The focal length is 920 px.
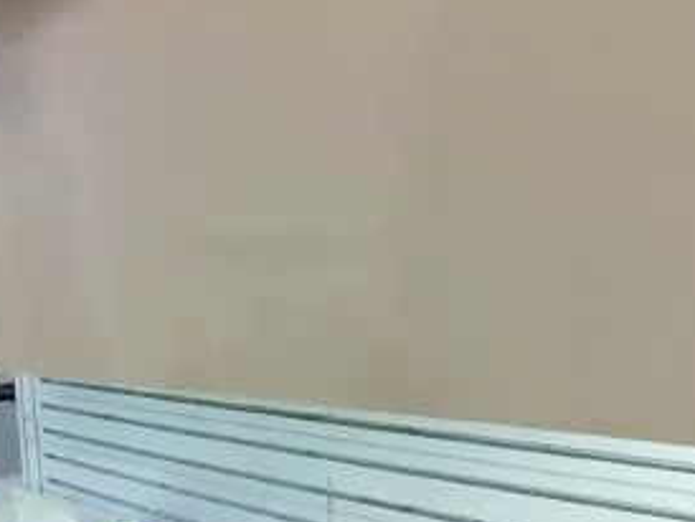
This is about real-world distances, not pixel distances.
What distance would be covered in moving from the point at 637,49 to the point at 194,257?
327 millimetres

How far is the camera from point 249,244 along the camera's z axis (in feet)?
1.87

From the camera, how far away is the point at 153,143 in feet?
2.06

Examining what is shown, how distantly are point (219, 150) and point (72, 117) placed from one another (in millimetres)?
182

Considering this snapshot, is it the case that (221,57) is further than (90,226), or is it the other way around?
(90,226)

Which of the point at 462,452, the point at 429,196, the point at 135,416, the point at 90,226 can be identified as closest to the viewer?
the point at 429,196

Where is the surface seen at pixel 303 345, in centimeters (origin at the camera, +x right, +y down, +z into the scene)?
(-2.6, 5.0, 54.3)

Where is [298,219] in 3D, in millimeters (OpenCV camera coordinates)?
(-29, -25, 541)

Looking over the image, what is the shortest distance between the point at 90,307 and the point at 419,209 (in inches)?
12.71

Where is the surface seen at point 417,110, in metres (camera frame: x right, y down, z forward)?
(0.037, -0.080, 0.481)

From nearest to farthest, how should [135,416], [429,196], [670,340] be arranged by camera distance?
1. [670,340]
2. [429,196]
3. [135,416]

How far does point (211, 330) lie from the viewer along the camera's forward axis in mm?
597

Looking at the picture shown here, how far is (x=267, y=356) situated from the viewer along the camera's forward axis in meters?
0.56

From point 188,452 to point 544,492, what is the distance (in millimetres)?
380

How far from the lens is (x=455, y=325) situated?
1.545ft

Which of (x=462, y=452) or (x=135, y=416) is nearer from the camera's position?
(x=462, y=452)

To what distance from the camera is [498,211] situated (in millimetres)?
451

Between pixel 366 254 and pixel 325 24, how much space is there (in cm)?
13.5

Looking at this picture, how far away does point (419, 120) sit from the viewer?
479 millimetres

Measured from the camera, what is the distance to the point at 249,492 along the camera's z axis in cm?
79.3

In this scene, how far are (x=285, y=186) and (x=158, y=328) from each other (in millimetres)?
159

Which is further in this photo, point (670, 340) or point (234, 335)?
point (234, 335)

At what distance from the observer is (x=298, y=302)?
54.4cm
